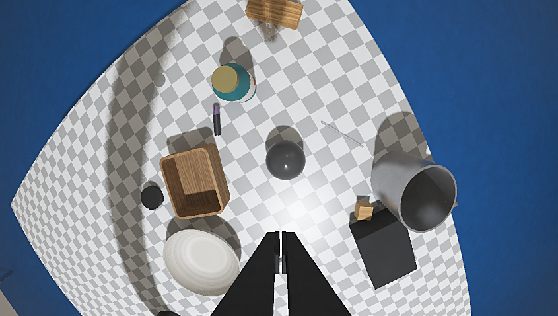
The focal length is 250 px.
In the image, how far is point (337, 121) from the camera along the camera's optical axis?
36.8 cm

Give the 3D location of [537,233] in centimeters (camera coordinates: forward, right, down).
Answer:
(108.2, 193.2, 56.1)

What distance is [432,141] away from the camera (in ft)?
3.294

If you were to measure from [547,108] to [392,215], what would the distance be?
1.718 m

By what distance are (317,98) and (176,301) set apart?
0.494 meters

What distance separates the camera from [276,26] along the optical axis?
34.4 cm

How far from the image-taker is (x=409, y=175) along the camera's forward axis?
0.270 metres

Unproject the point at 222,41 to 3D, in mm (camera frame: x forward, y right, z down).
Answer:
(350, -88, -180)

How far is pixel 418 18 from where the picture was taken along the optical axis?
0.899 meters

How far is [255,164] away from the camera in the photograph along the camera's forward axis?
384mm

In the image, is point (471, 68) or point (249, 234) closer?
point (249, 234)

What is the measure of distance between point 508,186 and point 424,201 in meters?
1.335

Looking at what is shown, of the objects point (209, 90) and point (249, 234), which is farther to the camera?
point (249, 234)

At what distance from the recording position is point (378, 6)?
902 mm

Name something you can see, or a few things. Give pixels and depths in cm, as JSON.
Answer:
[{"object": "tray", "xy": [195, 182], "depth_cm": 39.0}, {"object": "battery", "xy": [216, 121], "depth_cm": 36.3}, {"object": "mug", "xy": [419, 194], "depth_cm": 35.8}, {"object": "cube", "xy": [363, 211], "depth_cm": 36.9}, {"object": "bottle", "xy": [233, 83], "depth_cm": 26.4}, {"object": "block", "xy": [275, 12], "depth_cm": 31.0}]

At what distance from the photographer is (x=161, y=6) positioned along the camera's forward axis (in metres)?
0.929

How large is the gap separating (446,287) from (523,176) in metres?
1.295

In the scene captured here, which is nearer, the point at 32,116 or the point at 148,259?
the point at 148,259
